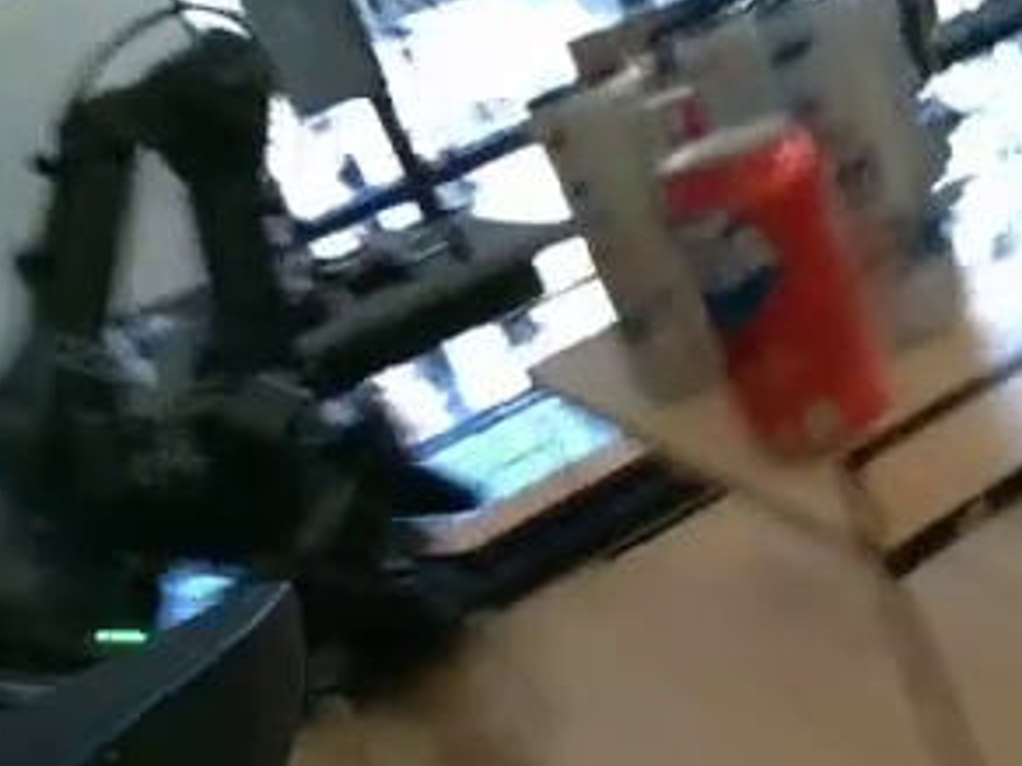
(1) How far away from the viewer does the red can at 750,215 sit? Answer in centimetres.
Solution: about 40.4 cm
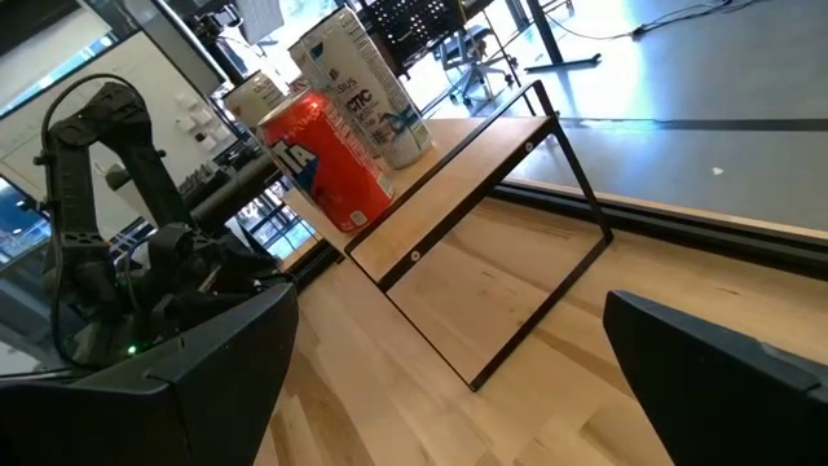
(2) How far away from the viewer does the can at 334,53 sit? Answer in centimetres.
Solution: about 37.7 cm
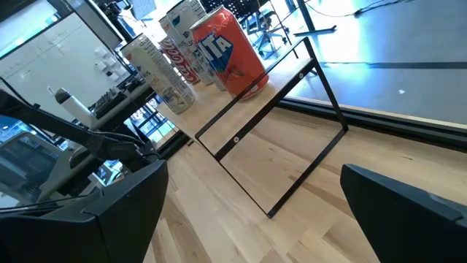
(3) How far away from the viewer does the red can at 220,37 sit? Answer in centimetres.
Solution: about 29.4 cm
